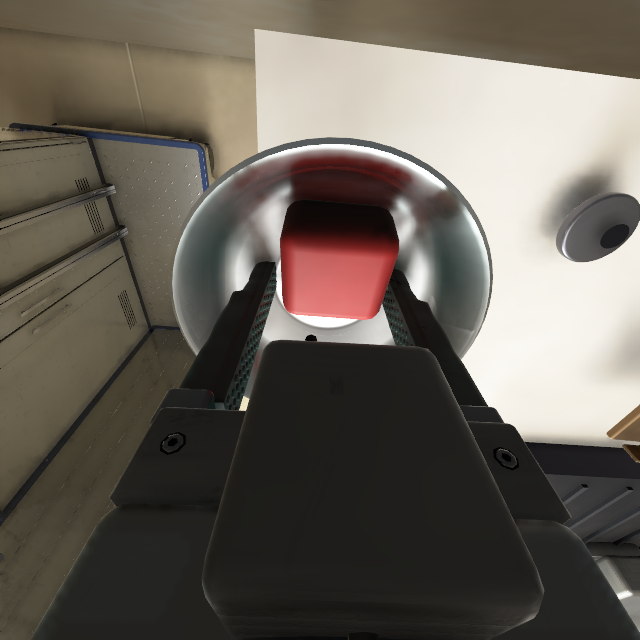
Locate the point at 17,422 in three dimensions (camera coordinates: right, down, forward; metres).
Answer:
(-0.760, 0.257, 0.712)

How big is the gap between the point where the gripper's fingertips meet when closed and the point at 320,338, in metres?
0.04

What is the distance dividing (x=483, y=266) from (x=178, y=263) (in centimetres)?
13.1

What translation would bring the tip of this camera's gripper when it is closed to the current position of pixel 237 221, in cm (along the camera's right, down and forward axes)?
(-4.5, -2.3, -3.0)

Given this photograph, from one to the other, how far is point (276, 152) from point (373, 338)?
0.12 metres

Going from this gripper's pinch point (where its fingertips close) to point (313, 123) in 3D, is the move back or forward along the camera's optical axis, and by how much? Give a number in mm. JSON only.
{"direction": "forward", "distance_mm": 127}

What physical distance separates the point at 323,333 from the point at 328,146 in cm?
11.4

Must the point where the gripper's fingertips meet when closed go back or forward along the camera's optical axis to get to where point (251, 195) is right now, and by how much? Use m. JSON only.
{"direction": "back", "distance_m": 0.042}

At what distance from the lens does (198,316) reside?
0.484ft

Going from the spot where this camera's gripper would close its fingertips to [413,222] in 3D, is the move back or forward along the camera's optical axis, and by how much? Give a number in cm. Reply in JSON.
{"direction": "back", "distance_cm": 2.8}

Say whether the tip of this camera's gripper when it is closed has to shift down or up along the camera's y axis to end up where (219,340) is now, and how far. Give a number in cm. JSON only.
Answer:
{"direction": "down", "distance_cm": 3.2}

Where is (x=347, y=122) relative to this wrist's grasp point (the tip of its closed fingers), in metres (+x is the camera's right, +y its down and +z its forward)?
(0.023, -0.179, 0.126)

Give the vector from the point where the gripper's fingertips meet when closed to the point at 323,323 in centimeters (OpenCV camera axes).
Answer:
(-0.3, 2.7, 1.9)

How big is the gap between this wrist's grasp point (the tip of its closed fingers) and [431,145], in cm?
24.2

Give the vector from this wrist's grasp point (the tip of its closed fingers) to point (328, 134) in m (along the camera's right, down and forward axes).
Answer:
(0.004, -0.171, 0.133)

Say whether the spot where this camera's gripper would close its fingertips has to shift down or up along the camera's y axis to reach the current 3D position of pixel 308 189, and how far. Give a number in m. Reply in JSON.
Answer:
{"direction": "up", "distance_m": 0.036}

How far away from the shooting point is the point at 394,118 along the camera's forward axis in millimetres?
291

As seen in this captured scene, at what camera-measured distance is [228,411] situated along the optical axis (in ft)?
0.21

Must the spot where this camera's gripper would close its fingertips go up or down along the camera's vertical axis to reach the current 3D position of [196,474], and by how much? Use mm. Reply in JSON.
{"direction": "down", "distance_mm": 53}

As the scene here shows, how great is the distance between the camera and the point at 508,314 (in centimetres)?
43.2
